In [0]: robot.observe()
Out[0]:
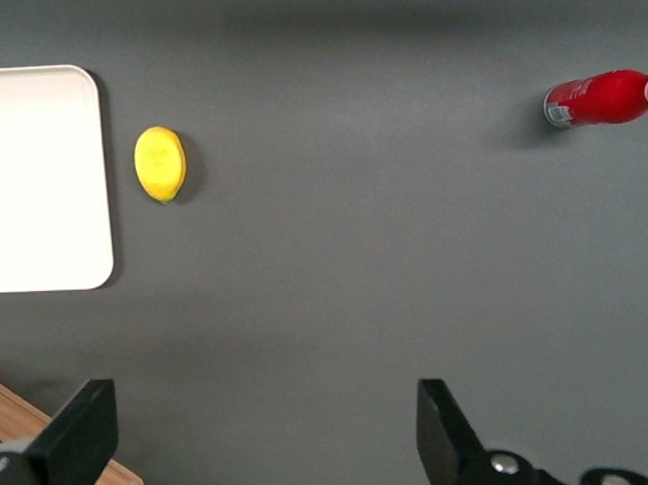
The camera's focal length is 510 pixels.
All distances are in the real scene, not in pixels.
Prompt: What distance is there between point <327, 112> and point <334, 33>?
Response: 3.6 in

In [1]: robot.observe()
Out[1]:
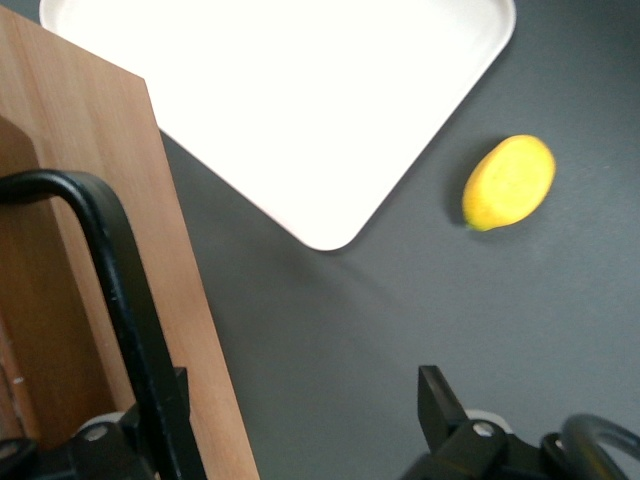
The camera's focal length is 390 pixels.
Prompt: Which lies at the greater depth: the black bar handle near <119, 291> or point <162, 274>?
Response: point <162, 274>

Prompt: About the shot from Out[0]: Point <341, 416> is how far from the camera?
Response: 26.7 in

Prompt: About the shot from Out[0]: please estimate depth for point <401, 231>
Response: 25.2 in

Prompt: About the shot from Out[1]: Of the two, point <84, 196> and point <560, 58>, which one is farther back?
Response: point <560, 58>

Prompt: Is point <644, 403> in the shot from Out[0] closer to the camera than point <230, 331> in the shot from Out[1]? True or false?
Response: false

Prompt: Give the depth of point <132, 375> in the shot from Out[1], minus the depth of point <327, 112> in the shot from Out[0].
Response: -19.8 in

